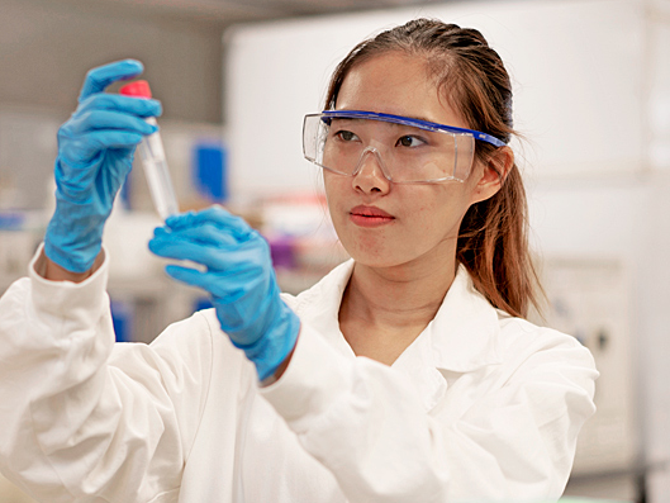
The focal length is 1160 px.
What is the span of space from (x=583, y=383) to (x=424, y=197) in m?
0.30

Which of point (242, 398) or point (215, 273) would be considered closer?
point (215, 273)

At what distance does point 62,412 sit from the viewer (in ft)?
4.28

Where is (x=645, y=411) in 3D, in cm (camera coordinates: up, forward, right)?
(-60, 443, 117)

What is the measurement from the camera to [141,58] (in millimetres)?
7803

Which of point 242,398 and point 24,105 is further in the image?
point 24,105

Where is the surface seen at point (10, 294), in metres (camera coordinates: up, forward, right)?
(-0.05, 1.30, -0.37)

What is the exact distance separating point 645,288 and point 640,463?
0.65 metres

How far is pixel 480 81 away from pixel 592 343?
111 inches

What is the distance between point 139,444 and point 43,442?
0.46 ft

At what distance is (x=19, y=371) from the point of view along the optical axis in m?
1.29

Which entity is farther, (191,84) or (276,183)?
(191,84)

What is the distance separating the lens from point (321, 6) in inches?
309

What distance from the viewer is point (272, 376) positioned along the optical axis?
115cm

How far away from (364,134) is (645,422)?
3.28 m

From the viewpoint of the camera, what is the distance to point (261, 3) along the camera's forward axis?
25.1 ft

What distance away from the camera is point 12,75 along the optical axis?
707cm

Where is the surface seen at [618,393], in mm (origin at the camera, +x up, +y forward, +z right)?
(-516, 4256, 1030)

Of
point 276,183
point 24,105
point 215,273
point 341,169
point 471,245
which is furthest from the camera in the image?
point 24,105

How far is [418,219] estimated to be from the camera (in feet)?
4.76

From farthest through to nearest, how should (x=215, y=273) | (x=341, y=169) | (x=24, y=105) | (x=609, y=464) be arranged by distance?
(x=24, y=105) > (x=609, y=464) > (x=341, y=169) > (x=215, y=273)

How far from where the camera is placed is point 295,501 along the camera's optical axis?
4.81ft

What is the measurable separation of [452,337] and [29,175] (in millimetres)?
5514
